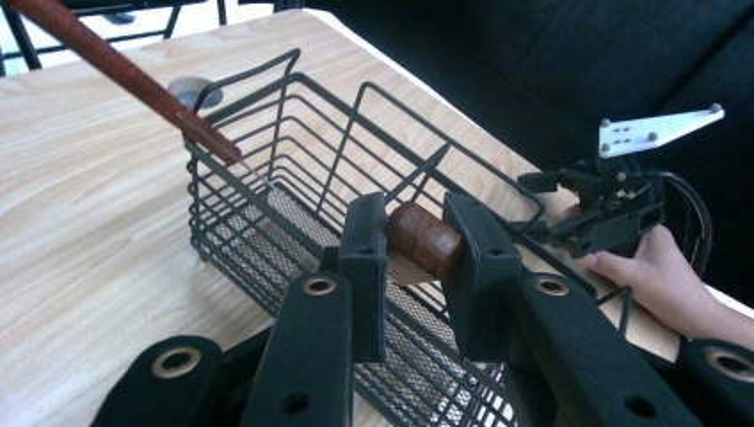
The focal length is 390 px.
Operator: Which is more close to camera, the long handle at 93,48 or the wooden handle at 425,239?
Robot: That would be the wooden handle.
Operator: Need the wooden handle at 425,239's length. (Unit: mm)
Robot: 19 mm or so.
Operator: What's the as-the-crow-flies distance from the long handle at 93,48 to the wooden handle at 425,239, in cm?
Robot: It's about 12 cm.
